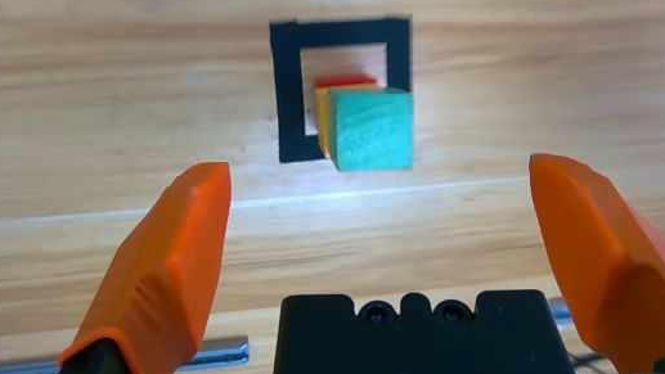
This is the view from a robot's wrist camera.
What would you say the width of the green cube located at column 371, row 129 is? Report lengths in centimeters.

I'd put it at 4.2 centimeters.

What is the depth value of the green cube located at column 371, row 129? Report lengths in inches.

That's 10.3 inches.

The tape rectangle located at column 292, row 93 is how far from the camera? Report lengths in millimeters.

Roughly 371 millimeters from the viewpoint.

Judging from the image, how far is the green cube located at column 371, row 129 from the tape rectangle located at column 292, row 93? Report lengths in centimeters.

Somewhere around 12.5 centimeters.

